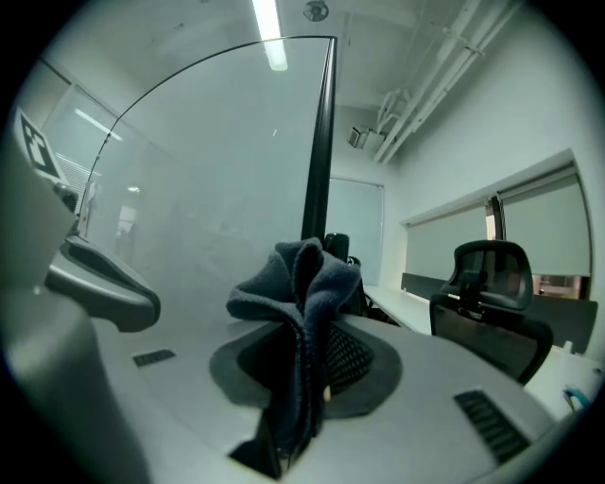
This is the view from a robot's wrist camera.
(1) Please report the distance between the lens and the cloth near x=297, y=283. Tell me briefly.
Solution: The camera sees the cloth near x=297, y=283 at a depth of 10.0 centimeters.
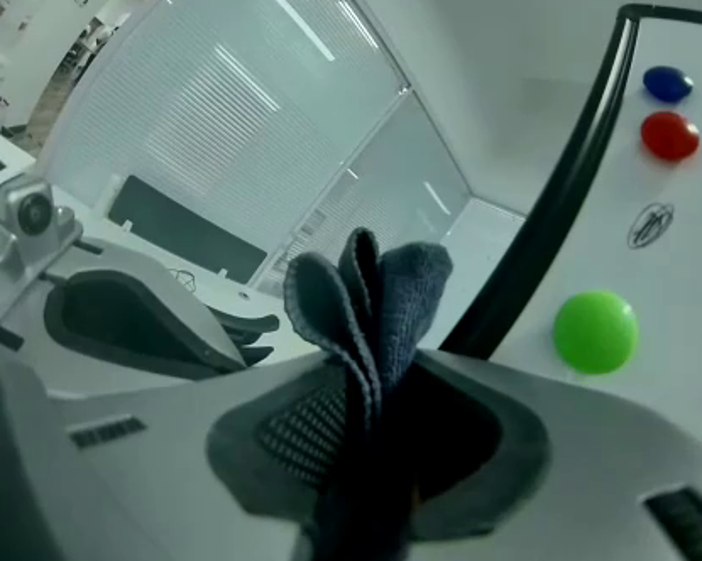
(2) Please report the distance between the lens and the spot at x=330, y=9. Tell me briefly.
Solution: The camera sees the spot at x=330, y=9 at a depth of 84.6 centimeters.
